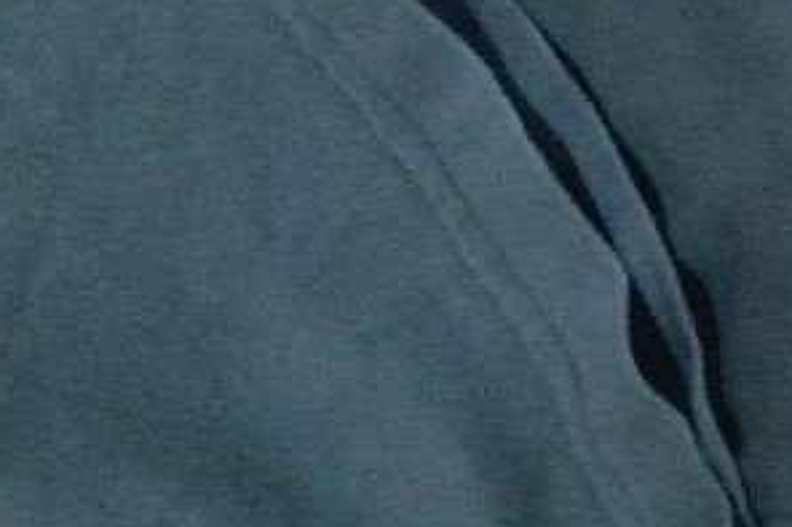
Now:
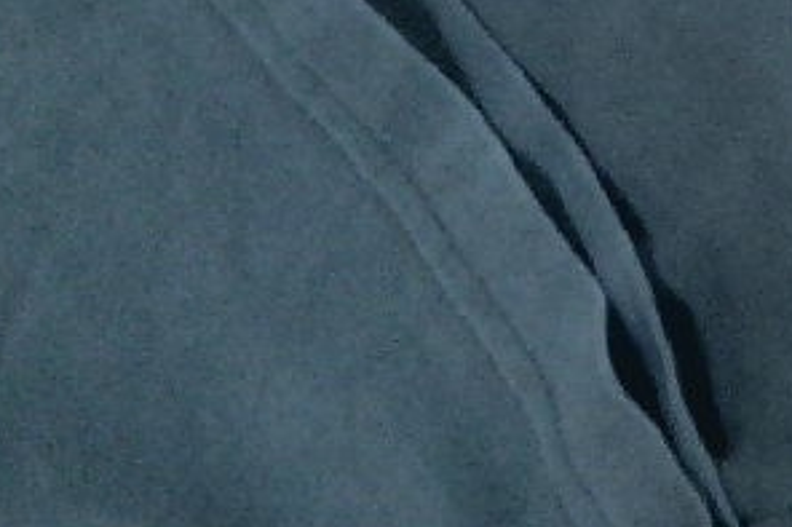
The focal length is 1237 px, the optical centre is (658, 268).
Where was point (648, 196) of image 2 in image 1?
[655, 172]
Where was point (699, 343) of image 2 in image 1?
[705, 325]
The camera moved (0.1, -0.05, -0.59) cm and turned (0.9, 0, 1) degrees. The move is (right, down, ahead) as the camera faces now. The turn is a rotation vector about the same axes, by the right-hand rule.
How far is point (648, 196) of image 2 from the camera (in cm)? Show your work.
Match in image 1: (655, 172)
Lens distortion: small
With the camera's turn undone = (655, 172) rotated by (-0.9, 0, -1) degrees = (653, 192)
Parallax in x = 653 - 648 = 5 px, too small to triangulate
Depth ≈ 19.7 cm
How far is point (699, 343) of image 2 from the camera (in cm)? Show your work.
Match in image 1: (705, 325)
Lens distortion: small
With the camera's turn undone = (705, 325) rotated by (-0.9, 0, -1) degrees = (706, 344)
Parallax in x = 706 - 699 = 7 px, too small to triangulate
Depth ≈ 19.3 cm
